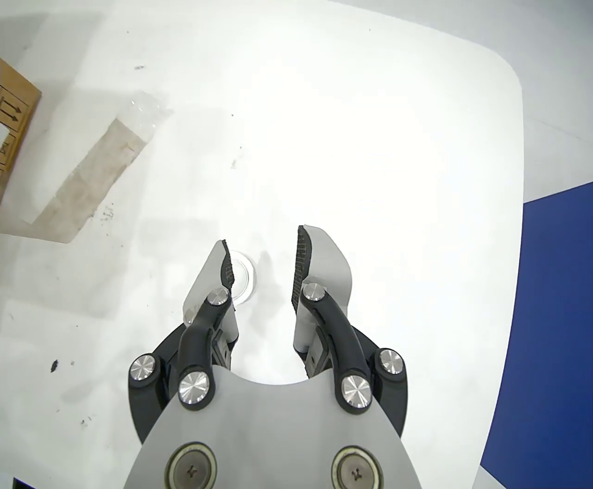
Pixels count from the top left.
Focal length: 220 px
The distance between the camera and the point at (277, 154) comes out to 21.9 centimeters.
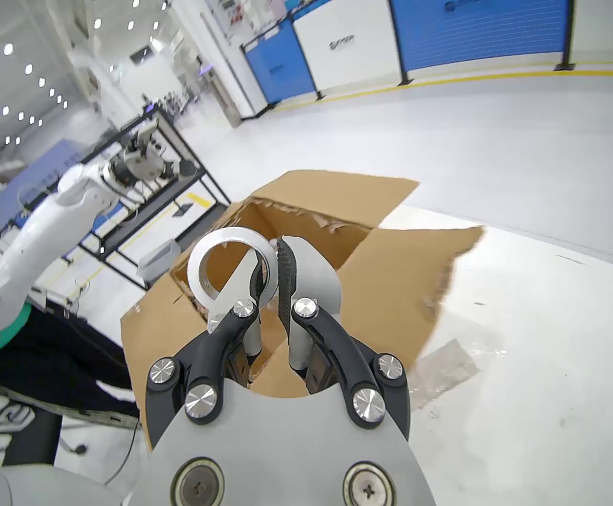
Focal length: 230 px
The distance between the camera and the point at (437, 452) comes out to 24.1 centimeters.
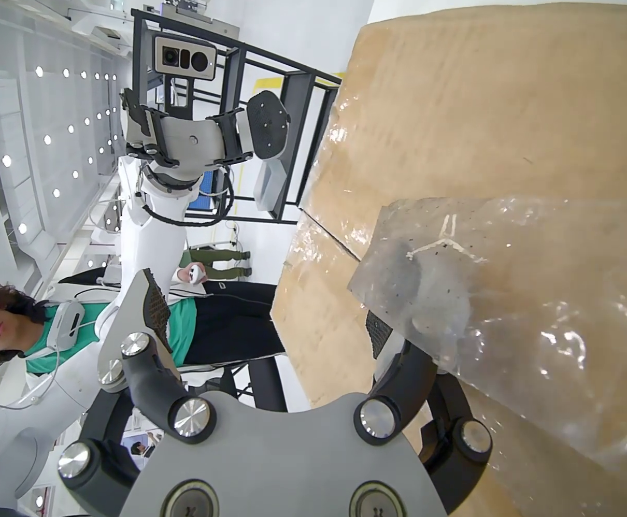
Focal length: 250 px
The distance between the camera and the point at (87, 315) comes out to 80.5 centimeters.
